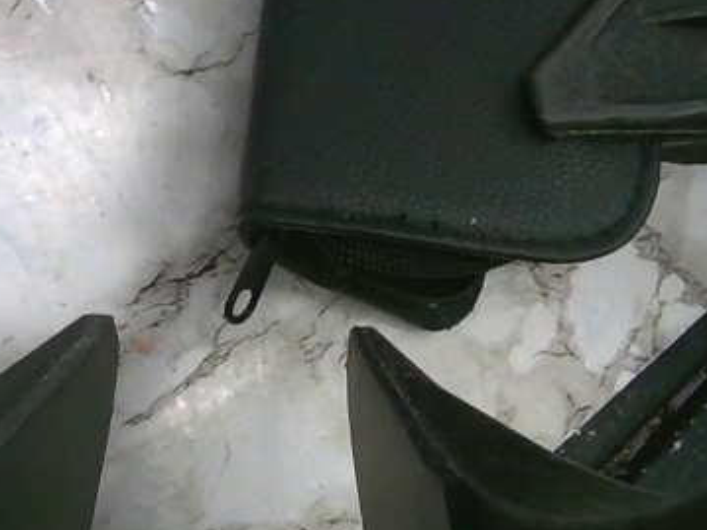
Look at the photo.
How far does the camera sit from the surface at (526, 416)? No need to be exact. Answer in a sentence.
From the lens, the surface at (526, 416) is about 0.25m away.

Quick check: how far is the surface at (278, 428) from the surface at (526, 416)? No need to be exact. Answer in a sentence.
The Euclidean distance from the surface at (278, 428) to the surface at (526, 416) measures 0.09m.

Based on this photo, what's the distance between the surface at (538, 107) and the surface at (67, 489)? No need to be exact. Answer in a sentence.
The surface at (538, 107) and the surface at (67, 489) sit about 0.11m from each other.

